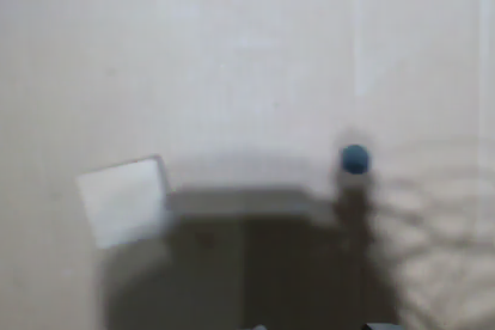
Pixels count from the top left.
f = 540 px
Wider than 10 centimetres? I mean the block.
no
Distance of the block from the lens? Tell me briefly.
33.6 centimetres or so.
